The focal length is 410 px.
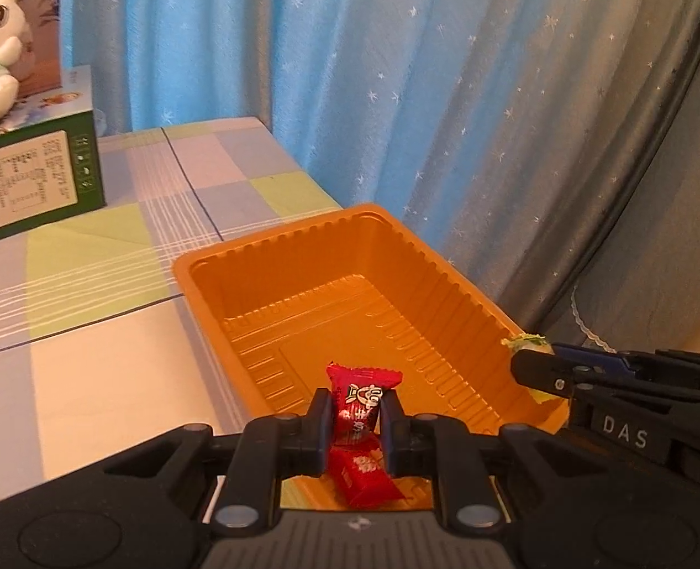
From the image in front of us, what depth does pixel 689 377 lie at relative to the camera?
5.57 inches

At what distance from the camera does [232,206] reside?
1.557 feet

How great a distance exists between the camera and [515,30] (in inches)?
27.97

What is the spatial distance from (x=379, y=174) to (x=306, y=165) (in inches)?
6.44

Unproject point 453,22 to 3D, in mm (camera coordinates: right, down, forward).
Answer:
(202, -525, 689)

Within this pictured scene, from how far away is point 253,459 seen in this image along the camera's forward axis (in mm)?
79

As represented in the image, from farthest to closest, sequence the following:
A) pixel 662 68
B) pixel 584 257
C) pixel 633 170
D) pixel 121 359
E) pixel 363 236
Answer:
pixel 584 257
pixel 633 170
pixel 662 68
pixel 363 236
pixel 121 359

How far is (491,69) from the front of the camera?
2.540 ft

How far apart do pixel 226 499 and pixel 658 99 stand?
122.1 centimetres

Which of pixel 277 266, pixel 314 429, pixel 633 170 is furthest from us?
pixel 633 170

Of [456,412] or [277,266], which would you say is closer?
[456,412]

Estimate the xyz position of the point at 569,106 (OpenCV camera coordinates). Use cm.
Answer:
(51.2, -42.2, 81.1)

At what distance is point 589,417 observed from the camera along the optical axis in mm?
128

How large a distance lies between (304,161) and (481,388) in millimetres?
685

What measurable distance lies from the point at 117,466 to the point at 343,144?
837 millimetres

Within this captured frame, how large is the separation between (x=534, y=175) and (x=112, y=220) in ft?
3.032

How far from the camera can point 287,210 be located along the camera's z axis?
489 mm

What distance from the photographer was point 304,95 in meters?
0.759

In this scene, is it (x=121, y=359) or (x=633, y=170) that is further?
(x=633, y=170)

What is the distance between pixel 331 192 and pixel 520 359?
30.47 inches

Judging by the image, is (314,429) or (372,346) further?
(372,346)

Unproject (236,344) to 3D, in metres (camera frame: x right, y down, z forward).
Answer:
(-0.096, 0.050, 0.337)

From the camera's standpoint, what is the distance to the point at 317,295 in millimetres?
394
